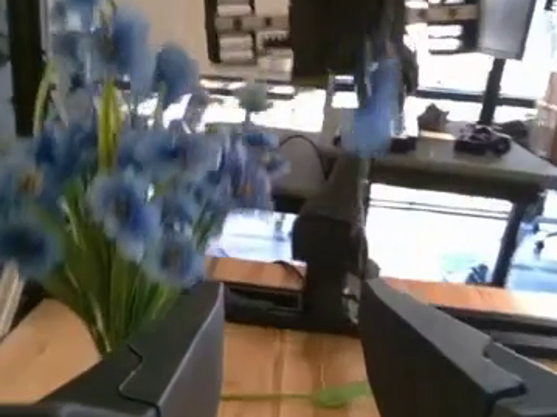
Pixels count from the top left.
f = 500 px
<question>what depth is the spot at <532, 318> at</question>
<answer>68.1 cm</answer>
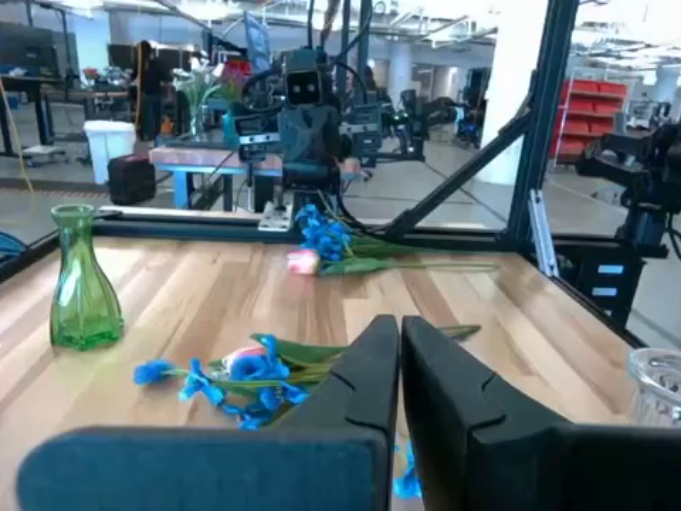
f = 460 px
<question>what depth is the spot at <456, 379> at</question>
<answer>7.2 cm</answer>
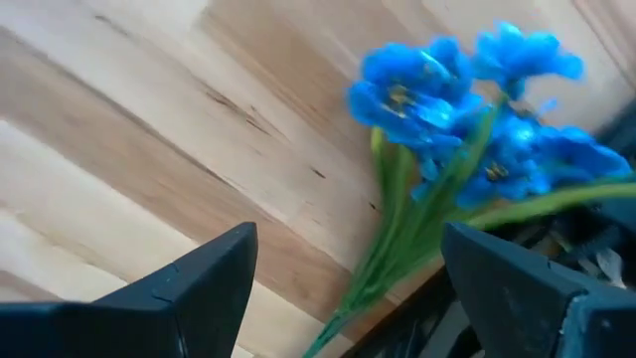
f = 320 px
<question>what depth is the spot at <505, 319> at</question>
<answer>7.5 cm</answer>
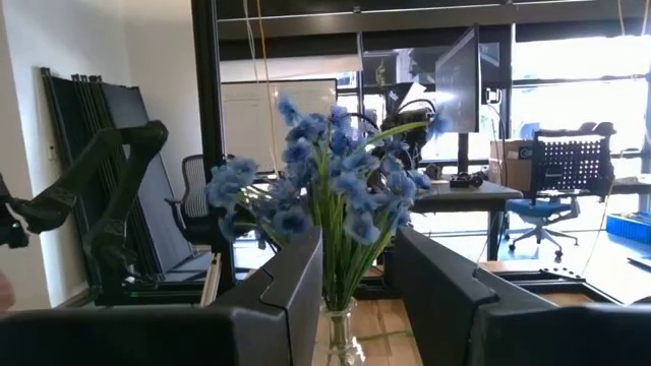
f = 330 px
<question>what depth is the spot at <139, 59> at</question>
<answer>315.3 cm</answer>
